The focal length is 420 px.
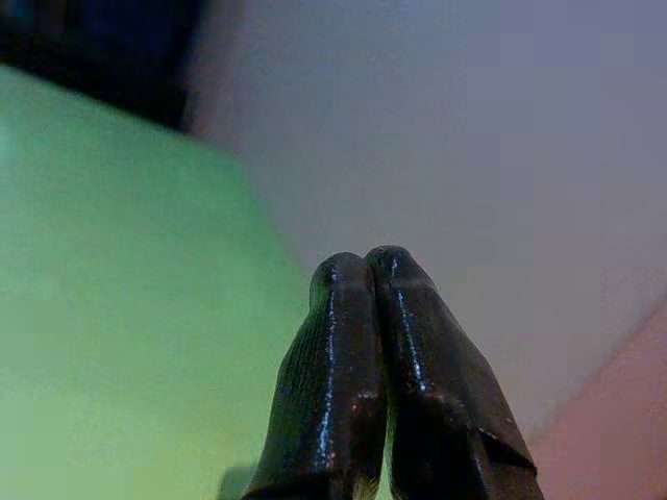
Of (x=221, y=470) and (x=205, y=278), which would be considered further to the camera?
(x=205, y=278)

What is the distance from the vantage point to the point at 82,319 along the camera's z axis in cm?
20.6

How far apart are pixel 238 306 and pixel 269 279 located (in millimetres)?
60

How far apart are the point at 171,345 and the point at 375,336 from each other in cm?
18.4

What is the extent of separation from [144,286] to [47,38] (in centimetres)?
77.5

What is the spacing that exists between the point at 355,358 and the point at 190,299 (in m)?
0.224

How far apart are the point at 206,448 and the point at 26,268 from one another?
0.136m

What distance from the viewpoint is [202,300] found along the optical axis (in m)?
0.269

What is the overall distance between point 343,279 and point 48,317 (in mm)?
183

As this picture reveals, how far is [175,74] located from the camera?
970mm

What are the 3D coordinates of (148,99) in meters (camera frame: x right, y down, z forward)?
(-0.366, -0.290, 0.818)

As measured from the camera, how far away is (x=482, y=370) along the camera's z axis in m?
0.064

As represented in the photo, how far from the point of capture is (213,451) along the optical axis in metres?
0.176

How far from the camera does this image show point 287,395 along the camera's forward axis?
0.061m

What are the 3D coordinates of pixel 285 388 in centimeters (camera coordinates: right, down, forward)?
(-0.7, 2.1, 6.2)

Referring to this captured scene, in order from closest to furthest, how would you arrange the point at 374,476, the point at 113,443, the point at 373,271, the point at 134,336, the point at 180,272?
the point at 374,476 → the point at 373,271 → the point at 113,443 → the point at 134,336 → the point at 180,272

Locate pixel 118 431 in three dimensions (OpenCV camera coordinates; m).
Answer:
(-0.085, 0.074, 0.163)

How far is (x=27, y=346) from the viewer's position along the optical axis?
177mm

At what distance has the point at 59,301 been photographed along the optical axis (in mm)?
208

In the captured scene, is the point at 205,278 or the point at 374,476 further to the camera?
the point at 205,278

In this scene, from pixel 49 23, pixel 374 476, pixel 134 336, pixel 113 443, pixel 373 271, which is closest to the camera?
pixel 374 476

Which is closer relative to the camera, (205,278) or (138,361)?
(138,361)

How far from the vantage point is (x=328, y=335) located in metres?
0.064
